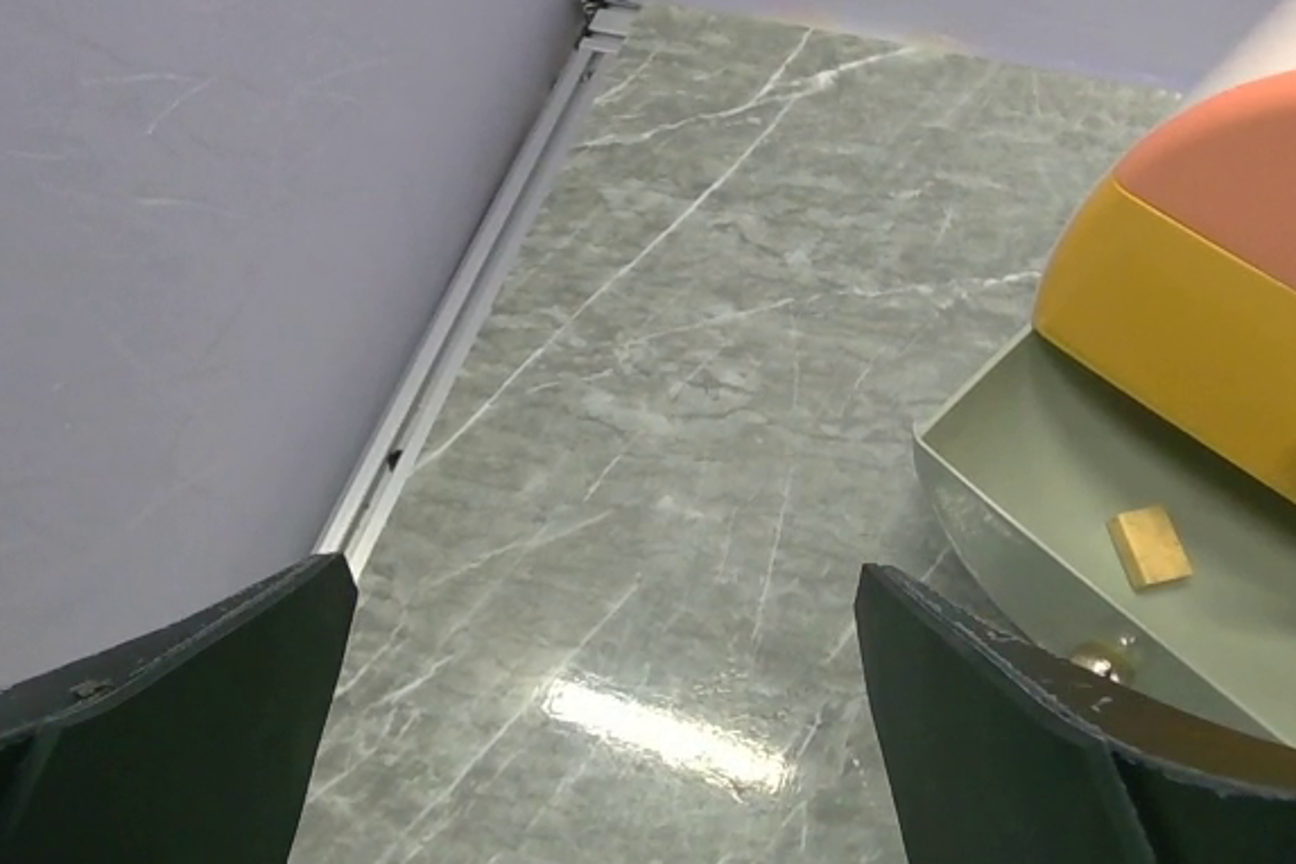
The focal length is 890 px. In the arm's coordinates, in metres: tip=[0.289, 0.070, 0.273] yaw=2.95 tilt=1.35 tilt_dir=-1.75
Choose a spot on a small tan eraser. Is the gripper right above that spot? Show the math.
Small tan eraser: pixel (1145, 537)
Where the gripper would land: (658, 790)
Gap right in the image: about 0.210 m
Gap up in the image: about 0.099 m
Image right, in the arm's axes = (cos(yaw), sin(yaw)) = (cos(2.95), sin(2.95)) = (-0.982, 0.190)
Image up, in the arm's axes = (-sin(yaw), cos(yaw)) = (-0.190, -0.982)
Move = gap right * image right + gap up * image up = 0.210 * (-0.982, 0.190) + 0.099 * (-0.190, -0.982) = (-0.225, -0.057) m
New position = tip + move = (0.289, 0.070) + (-0.225, -0.057) = (0.064, 0.013) m
Length of the move = sqrt((-0.225)^2 + (-0.057)^2) = 0.232 m
Lined up (within 0.02 m)? 0.232 >= 0.02, so no
